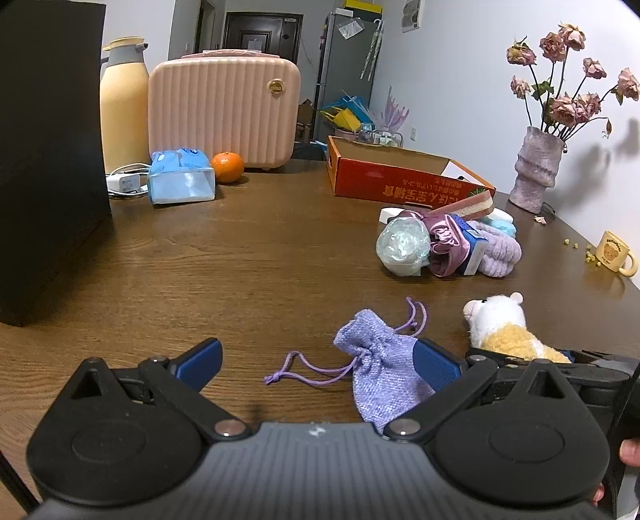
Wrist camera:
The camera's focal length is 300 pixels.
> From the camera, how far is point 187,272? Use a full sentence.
From the viewpoint of this photo, point 187,272 is 29.0 centimeters away.
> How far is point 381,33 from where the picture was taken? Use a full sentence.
The estimated depth of point 381,33 from the camera is 229.2 centimeters.
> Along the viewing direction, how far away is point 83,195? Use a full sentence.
Point 83,195 is at a depth of 29.2 centimeters.
